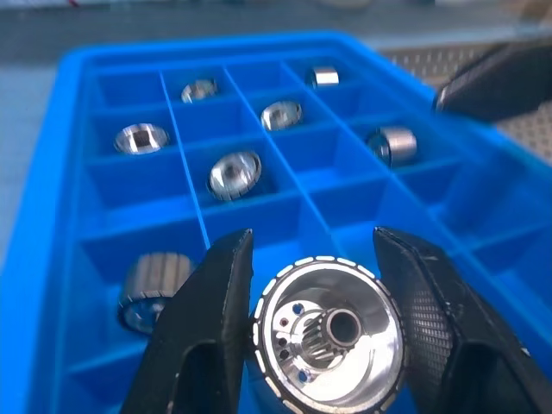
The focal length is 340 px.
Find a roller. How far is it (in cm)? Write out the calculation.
Location: (328, 341)
Edge pixels: (252, 335), (402, 335)
Size in pixels = 402 - 252 = 150 px
Actual size ≈ 3.8 cm
Depth = focal length · actual size / size in pixels = 340 · 3.8 / 150 = 8.6 cm
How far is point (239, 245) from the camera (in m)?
0.094
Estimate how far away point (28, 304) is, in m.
0.099
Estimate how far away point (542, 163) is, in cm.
17.1
